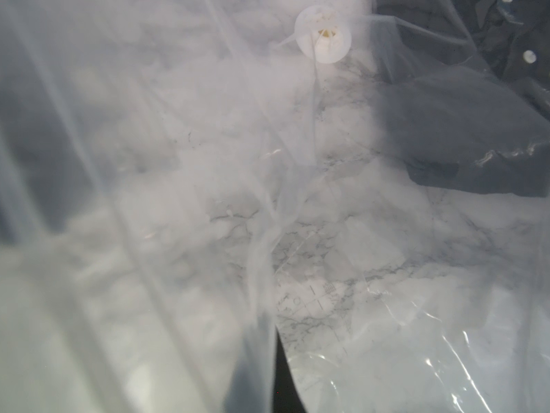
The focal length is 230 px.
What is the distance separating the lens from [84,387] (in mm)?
151

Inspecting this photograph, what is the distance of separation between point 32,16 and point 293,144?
23.9 cm

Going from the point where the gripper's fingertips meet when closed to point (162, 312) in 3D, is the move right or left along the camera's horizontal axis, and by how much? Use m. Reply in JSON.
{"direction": "left", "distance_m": 0.078}

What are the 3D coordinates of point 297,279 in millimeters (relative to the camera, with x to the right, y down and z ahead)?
(17, 54, 187)

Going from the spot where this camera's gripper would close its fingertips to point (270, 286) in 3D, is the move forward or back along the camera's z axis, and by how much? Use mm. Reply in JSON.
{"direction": "forward", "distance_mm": 87}

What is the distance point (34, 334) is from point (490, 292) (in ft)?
1.180

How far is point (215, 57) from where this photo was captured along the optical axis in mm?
202

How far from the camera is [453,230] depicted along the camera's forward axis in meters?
0.219

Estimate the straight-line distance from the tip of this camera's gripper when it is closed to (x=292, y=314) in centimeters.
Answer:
9.3

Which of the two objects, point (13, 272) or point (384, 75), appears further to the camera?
point (384, 75)

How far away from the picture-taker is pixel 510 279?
8.75 inches

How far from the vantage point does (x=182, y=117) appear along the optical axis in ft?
0.620

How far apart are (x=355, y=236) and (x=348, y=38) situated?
183 millimetres

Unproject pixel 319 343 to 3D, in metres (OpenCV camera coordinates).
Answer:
(0.034, 0.099, 0.184)

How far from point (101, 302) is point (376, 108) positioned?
0.899ft

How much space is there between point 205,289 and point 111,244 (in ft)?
0.251

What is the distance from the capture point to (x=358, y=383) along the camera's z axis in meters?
0.185

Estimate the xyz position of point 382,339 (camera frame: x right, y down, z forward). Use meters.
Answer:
(0.085, 0.099, 0.193)

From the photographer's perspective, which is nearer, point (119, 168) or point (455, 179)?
point (119, 168)

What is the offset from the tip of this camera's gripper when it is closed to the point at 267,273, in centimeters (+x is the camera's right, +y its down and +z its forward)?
(-0.1, 0.1, 8.8)

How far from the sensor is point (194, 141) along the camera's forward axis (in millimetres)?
188

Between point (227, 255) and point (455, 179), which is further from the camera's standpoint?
point (455, 179)

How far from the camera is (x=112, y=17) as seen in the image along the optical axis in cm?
19.0

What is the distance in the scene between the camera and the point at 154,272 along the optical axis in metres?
0.169

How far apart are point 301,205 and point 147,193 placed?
12.4 cm
